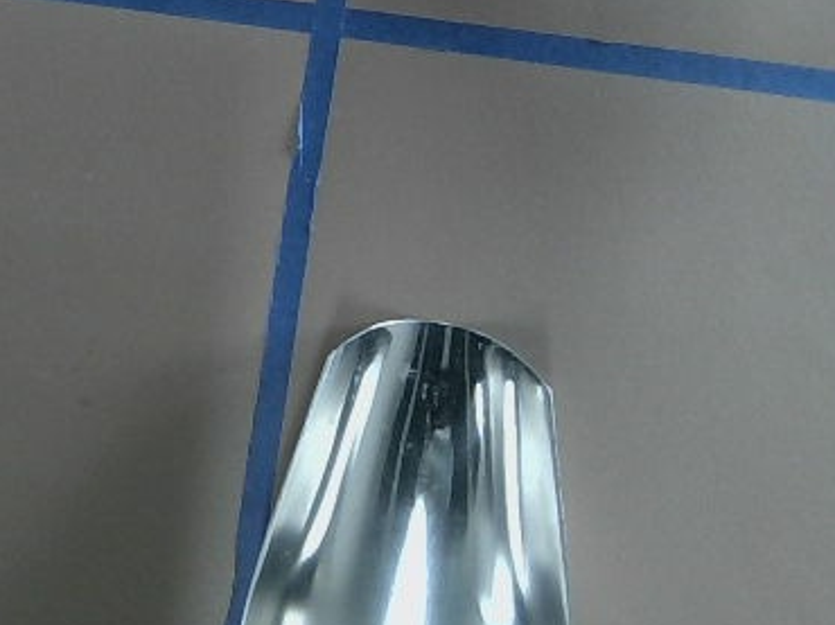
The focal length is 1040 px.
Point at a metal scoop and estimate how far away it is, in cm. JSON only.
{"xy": [405, 623], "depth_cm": 32.0}
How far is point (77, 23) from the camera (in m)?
0.352
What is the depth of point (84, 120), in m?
0.352
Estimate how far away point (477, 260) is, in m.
0.344
